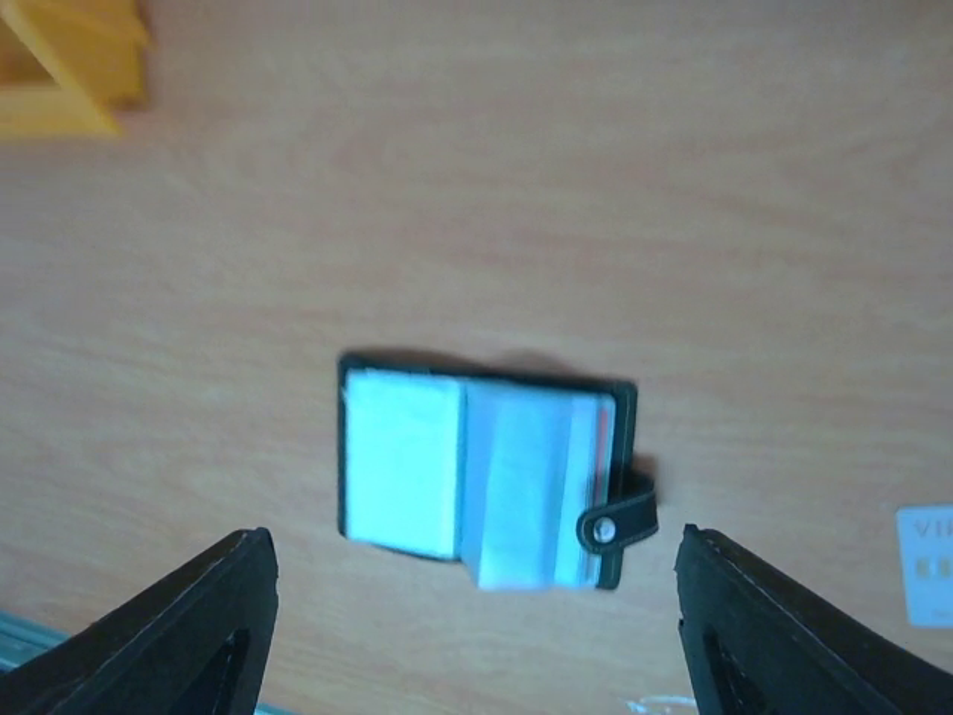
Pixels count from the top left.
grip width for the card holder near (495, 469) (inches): 4
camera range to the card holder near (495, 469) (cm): 28
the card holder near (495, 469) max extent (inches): 6
